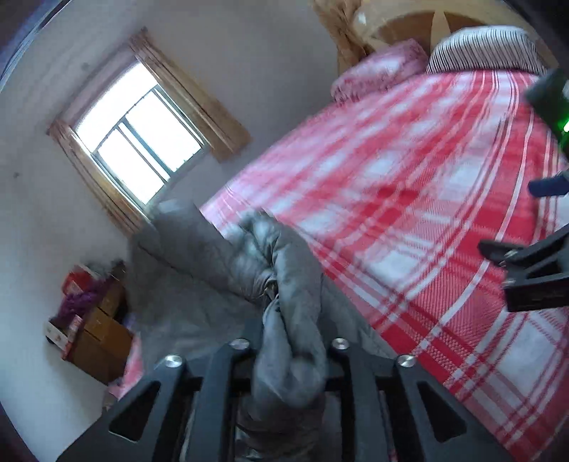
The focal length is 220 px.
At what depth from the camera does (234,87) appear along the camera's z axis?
1.677 metres

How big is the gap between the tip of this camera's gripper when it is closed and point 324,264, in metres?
0.151

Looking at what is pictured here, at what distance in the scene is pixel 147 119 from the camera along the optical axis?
1.599 meters

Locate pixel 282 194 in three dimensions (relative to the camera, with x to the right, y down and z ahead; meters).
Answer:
(-0.012, -0.130, 0.548)

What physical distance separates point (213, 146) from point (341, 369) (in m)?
2.097

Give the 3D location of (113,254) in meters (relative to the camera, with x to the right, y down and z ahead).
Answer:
(-1.865, 0.100, 1.825)

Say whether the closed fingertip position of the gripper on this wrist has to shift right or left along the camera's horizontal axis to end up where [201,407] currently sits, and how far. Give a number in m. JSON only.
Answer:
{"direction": "left", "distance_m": 0.023}

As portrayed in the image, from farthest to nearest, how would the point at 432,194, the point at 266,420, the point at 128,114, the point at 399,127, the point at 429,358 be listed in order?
the point at 128,114
the point at 399,127
the point at 432,194
the point at 429,358
the point at 266,420

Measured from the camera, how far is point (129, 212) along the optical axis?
172.2cm

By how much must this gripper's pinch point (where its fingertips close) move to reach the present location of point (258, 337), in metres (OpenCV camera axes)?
(-0.012, 0.004, -0.043)

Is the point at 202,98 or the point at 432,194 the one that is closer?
the point at 432,194

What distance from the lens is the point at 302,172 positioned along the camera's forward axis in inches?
22.91

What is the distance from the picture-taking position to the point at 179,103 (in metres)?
1.531

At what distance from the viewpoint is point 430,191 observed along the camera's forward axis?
234 millimetres

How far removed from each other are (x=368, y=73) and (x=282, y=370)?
122.4 centimetres

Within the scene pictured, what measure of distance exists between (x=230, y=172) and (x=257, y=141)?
0.405m

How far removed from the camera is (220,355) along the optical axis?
0.235ft

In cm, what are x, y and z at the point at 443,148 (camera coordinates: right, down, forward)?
(25.5, -15.9, 26.8)

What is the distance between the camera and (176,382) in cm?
5.5

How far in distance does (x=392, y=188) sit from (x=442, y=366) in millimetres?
250

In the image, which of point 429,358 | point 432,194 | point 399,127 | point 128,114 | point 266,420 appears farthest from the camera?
point 128,114

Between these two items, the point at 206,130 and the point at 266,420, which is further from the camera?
the point at 206,130

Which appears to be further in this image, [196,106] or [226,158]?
[226,158]

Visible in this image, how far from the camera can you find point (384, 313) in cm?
17.5

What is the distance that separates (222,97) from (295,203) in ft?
6.273

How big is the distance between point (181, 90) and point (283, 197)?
1.887m

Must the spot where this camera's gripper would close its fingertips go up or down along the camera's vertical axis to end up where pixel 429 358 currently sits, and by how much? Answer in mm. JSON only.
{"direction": "down", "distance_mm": 48}
